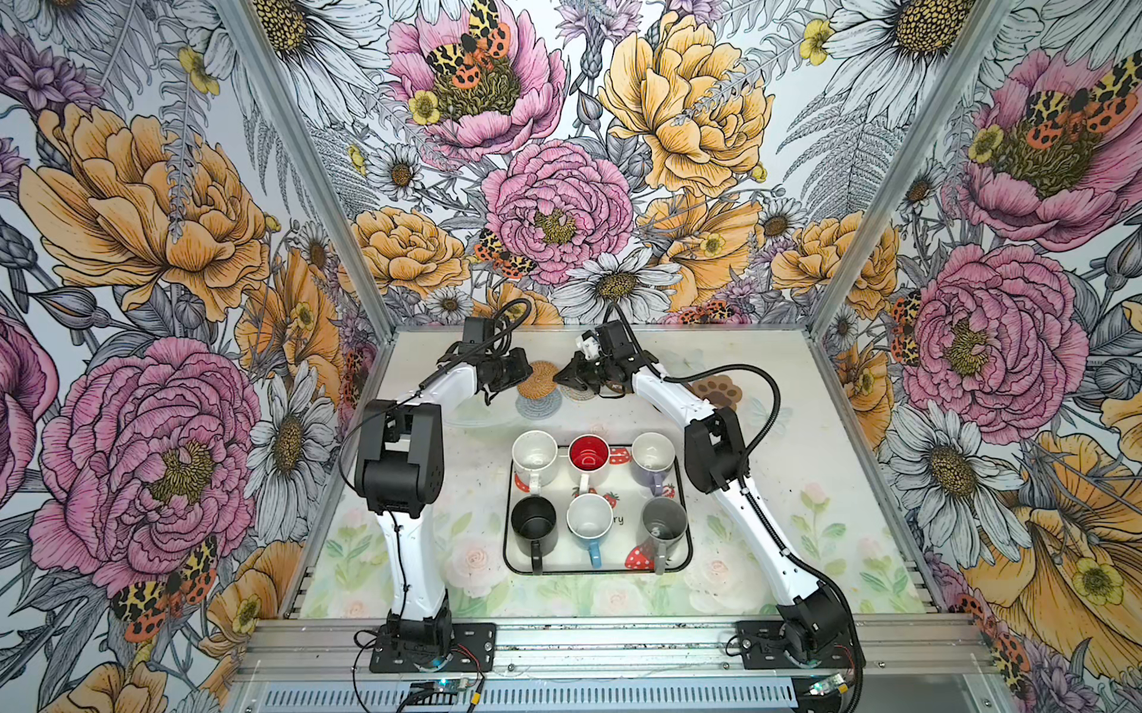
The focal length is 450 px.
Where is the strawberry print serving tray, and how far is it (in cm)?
(617, 524), 89.2 cm
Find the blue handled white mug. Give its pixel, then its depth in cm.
(589, 517), 85.9 cm
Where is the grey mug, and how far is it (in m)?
(665, 520), 0.851 m
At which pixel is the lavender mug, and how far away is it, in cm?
(652, 456), 96.9 cm
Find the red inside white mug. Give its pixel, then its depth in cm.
(589, 454), 96.5 cm
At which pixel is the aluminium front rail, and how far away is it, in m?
(267, 650), 0.767 m
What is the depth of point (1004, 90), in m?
0.730
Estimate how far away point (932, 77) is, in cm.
82.6
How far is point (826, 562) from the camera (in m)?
0.849
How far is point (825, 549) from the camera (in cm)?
86.3
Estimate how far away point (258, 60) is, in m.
0.769
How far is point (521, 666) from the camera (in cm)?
74.2
